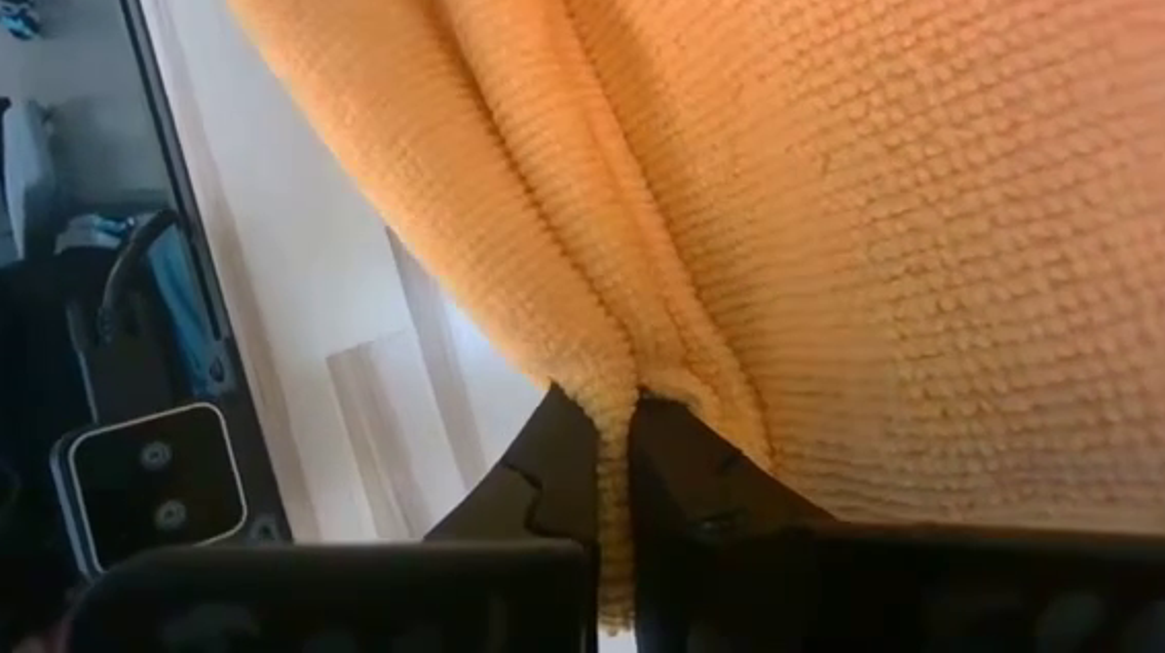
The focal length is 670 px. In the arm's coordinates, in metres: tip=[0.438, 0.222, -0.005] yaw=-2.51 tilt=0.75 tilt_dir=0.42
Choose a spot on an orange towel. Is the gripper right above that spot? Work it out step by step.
Orange towel: at (761, 148)
Going straight down, the gripper lands at: (607, 390)
Error right in the image ~ 0.023 m
Error up in the image ~ 0.040 m
Image right, in the arm's axes = (cos(yaw), sin(yaw)) = (cos(-2.51), sin(-2.51)) = (-0.807, -0.590)
Image up, in the arm's axes = (-sin(yaw), cos(yaw)) = (0.590, -0.807)
Move = error right * image right + error up * image up = 0.023 * (-0.807, -0.590) + 0.040 * (0.590, -0.807) = (0.005, -0.046) m
Target = tip + move = (0.438, 0.222) + (0.005, -0.046) = (0.443, 0.176) m
Distance to move = sqrt(0.005**2 + (-0.046)**2) = 0.046 m
Lined up (within 0.02 m)? 0.046 >= 0.02, so no
